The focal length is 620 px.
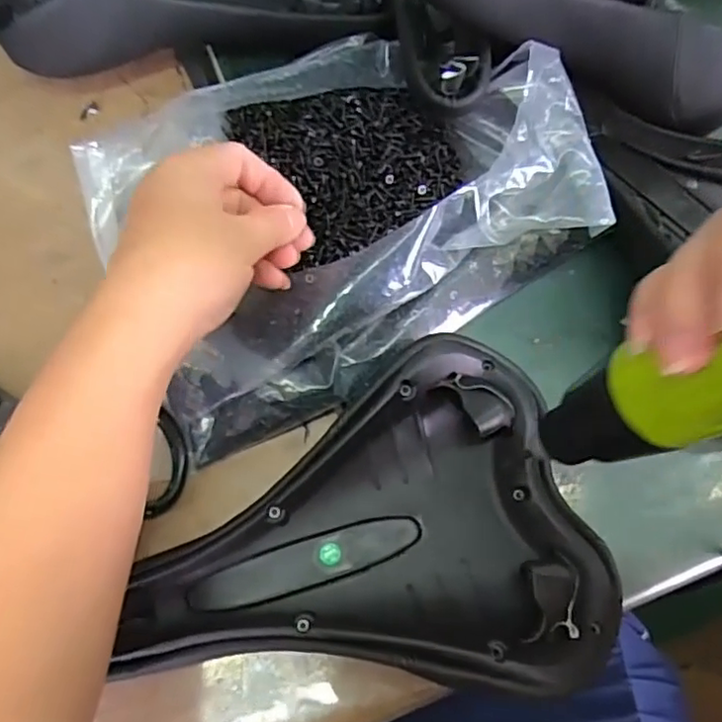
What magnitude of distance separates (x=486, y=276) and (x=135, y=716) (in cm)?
30.1

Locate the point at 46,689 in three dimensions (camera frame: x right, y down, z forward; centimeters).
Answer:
(-10.6, 11.1, 21.0)

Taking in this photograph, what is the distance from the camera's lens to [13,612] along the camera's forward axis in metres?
0.204

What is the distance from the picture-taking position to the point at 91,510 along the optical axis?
230mm

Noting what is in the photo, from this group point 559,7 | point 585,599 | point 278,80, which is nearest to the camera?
point 585,599

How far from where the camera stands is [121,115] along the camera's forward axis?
42.7cm

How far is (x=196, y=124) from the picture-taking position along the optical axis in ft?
1.214

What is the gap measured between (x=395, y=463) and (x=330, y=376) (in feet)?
0.209

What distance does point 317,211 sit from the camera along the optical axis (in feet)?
1.219

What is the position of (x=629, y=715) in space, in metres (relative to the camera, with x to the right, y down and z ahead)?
(0.156, 0.207, 0.360)

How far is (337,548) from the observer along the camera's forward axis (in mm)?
299

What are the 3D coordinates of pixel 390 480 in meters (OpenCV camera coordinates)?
(0.014, 0.059, 0.305)

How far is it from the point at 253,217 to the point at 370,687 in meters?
0.240

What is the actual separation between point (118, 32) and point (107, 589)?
13.26 inches

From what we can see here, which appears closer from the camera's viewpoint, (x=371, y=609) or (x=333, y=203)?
(x=371, y=609)

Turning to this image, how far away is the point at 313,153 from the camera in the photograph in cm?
37.5

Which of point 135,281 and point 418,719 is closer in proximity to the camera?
point 135,281

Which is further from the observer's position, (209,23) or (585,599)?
(209,23)

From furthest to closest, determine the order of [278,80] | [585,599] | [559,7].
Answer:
[278,80], [559,7], [585,599]

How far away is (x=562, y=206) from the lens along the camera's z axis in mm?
368

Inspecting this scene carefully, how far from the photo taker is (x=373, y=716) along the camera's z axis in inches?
12.06

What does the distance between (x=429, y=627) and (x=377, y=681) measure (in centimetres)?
5.6

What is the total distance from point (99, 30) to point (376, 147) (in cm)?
18.6
